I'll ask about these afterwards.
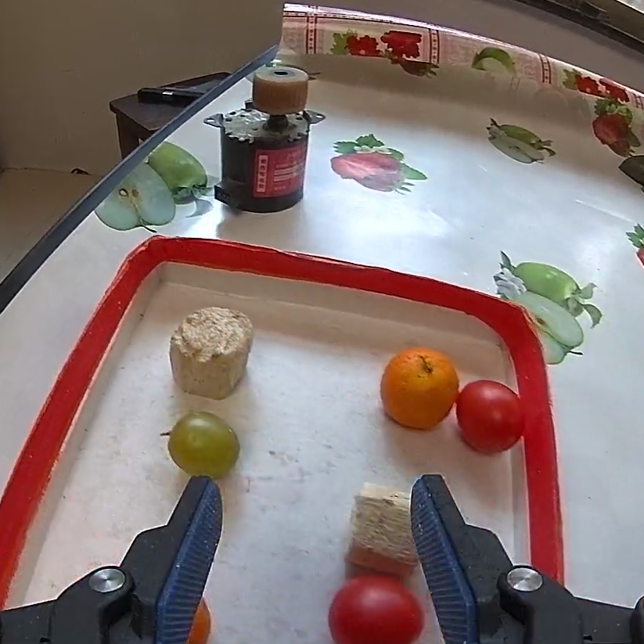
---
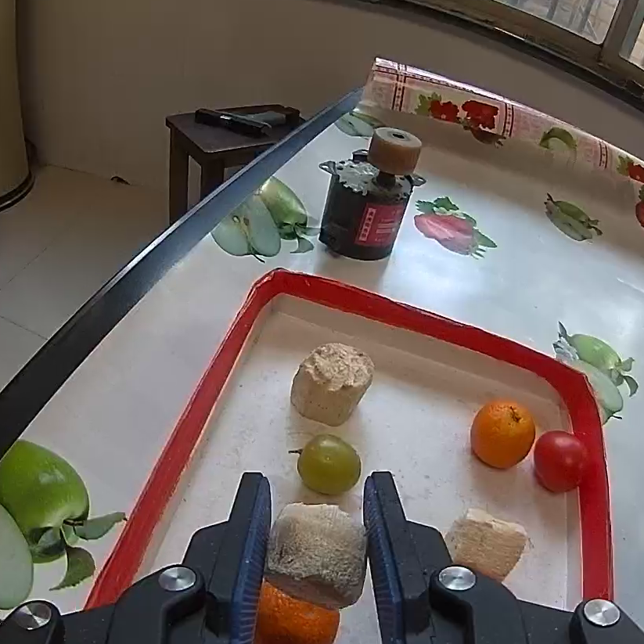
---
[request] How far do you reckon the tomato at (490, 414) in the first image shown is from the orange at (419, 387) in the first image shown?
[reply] 1.3 in.
